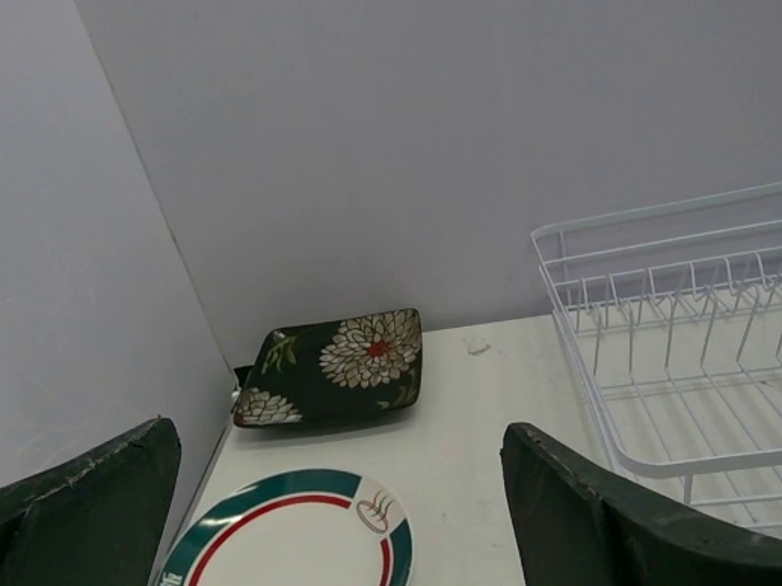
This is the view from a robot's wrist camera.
How far to the left or right of where the gripper is pointing is the round green-rimmed plate at (283, 583)? Answer in a sentence. Answer: Compared with the fingertips, the round green-rimmed plate at (283, 583) sits off to the side by 51 mm left.
What is the distance between the camera and the round green-rimmed plate at (283, 583)? Answer in a sentence. Answer: The round green-rimmed plate at (283, 583) appears at a camera distance of 442 mm.
